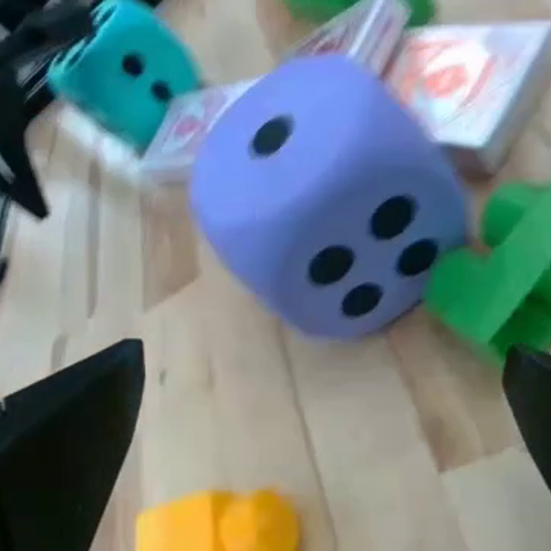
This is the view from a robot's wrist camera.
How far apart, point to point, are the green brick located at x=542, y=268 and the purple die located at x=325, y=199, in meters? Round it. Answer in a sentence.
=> From the green brick located at x=542, y=268 to the purple die located at x=325, y=199 it is 0.07 meters.
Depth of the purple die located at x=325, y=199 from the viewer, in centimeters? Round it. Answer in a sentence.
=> Along the camera's viewing axis, the purple die located at x=325, y=199 is 15 centimeters out.
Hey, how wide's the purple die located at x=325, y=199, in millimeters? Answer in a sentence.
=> The real width of the purple die located at x=325, y=199 is roughly 76 millimeters.
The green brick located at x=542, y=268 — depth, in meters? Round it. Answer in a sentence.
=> Relative to the camera, the green brick located at x=542, y=268 sits at a depth of 0.15 meters.
